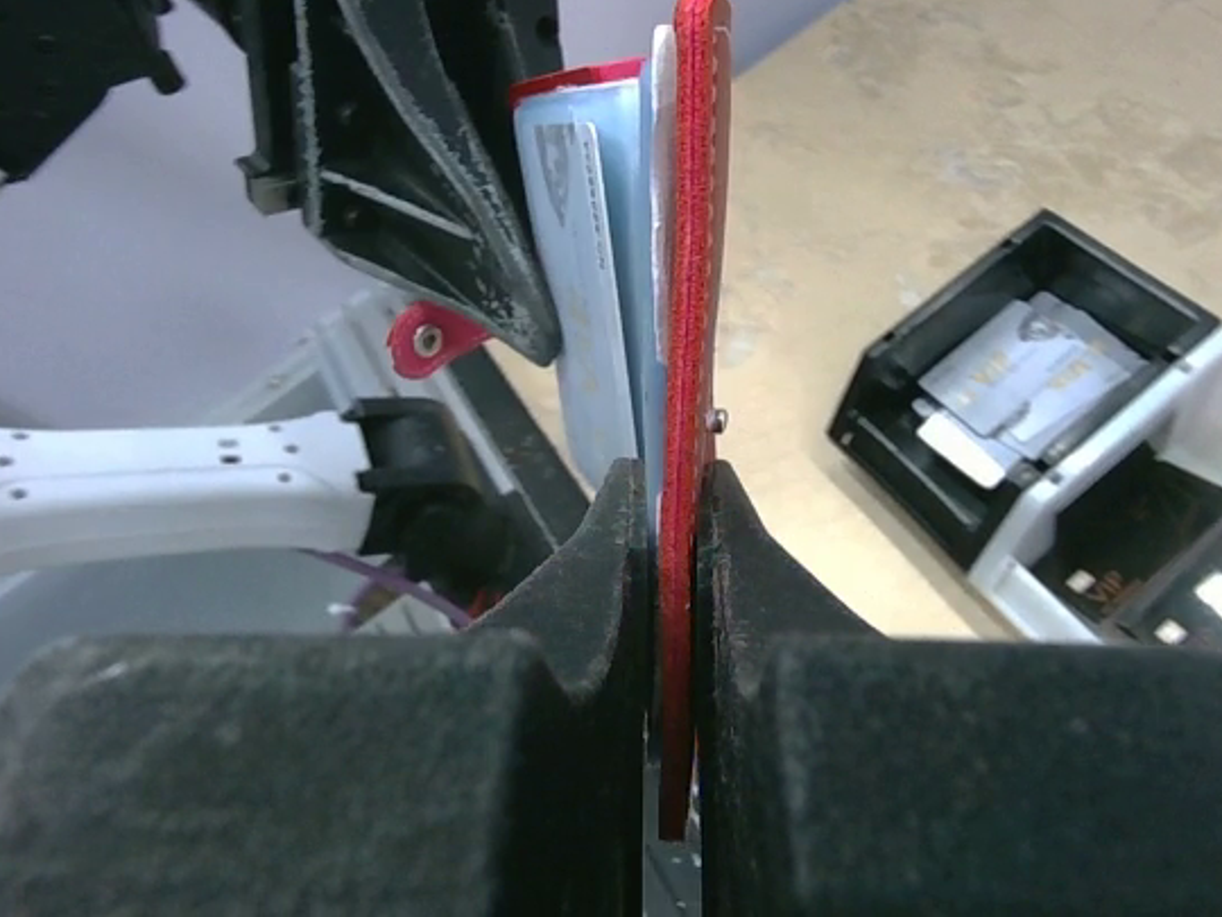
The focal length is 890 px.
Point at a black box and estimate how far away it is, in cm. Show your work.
Location: (1046, 254)
Endpoints: (886, 488), (1123, 261)
Size in the image = √((1123 - 886)² + (488 - 261)²) = 328 px
Actual size ≈ 18.1 cm
Depth = focal length × actual size / size in the image = 890 × 18.1 / 328 = 49.1 cm
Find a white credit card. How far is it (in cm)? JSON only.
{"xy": [560, 152], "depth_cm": 18.1}
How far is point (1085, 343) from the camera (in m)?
0.527
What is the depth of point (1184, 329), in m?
0.465
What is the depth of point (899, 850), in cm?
3.0
